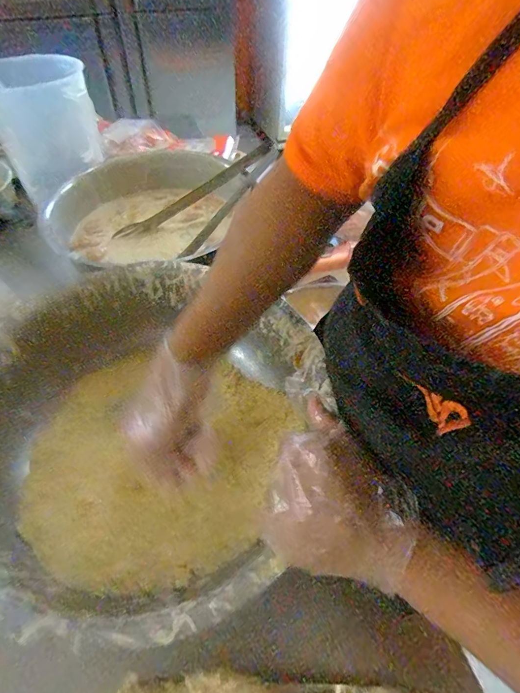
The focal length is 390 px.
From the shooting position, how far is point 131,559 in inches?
15.56

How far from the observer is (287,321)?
457 mm

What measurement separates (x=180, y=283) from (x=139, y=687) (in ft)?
1.282

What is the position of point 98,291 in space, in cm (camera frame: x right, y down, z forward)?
(-20.3, -7.1, 47.0)

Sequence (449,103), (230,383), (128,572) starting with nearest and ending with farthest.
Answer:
1. (449,103)
2. (128,572)
3. (230,383)

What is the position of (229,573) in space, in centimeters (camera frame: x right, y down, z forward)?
(-3.1, 21.8, 39.9)

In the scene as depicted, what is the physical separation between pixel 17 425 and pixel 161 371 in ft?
0.601

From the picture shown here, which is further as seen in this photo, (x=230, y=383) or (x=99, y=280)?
(x=230, y=383)

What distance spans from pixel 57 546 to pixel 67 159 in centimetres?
84.0

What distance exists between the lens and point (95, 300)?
0.472 m

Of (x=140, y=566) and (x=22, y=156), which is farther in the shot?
(x=22, y=156)

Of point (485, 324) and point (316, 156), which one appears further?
point (316, 156)

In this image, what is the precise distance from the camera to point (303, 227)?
1.242ft

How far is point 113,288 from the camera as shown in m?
0.479

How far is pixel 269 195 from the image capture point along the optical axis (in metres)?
0.376

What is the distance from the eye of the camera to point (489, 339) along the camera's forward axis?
197 millimetres

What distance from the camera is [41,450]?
442mm

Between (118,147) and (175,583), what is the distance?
89.0 cm

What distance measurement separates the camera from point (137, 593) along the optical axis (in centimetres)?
38.4

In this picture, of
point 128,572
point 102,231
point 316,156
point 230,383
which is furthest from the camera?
point 102,231

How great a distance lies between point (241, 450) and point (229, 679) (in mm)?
184

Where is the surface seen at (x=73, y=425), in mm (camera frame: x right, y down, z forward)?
(-230, 94, 477)

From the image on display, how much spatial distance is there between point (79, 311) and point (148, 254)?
22.4 centimetres
